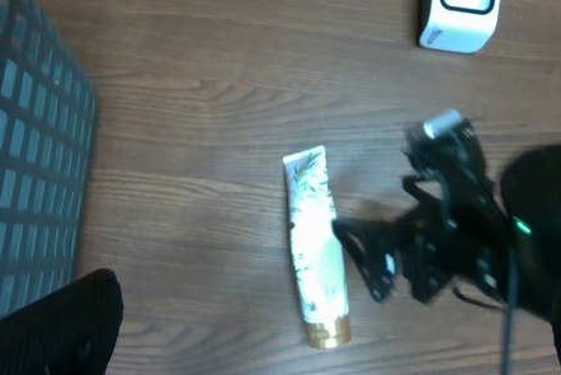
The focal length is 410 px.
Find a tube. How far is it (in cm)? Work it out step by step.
Pixel: (312, 240)
Edge pixels: (300, 153), (333, 347)
Apparent size = √((333 − 300)² + (347 − 153)²) = 197 px
Real size ≈ 21.3 cm
Distance = focal length × real size / apparent size = 410 × 21.3 / 197 = 44.3 cm
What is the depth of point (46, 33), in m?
0.336
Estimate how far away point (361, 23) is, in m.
0.565
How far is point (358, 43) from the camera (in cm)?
55.7
